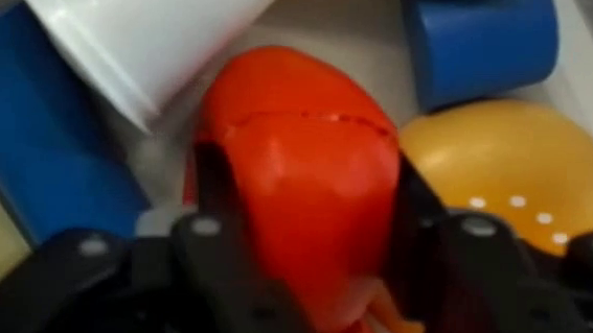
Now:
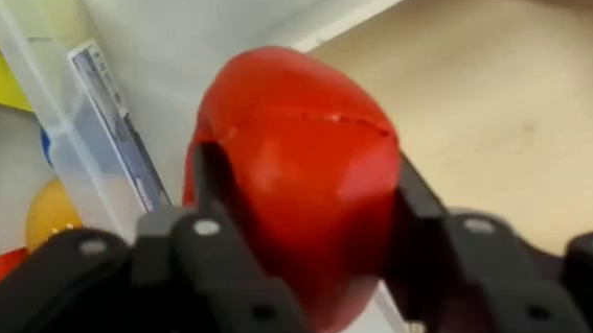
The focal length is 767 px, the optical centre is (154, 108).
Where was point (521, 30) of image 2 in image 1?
out of view
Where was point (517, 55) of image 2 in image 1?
out of view
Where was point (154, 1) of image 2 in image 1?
out of view
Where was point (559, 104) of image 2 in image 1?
out of view
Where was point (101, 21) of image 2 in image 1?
out of view
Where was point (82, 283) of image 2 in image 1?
on the gripper
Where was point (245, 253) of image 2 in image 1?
on the gripper
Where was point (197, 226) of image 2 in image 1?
on the gripper
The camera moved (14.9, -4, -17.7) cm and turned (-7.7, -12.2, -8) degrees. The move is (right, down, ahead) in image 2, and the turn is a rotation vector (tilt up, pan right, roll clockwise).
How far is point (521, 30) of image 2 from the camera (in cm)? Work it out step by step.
In image 1: out of view, so can't triangulate
Depth by eye ≈ 29.1 cm
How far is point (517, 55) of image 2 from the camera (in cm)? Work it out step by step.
In image 1: out of view, so can't triangulate
Depth by eye ≈ 29.4 cm
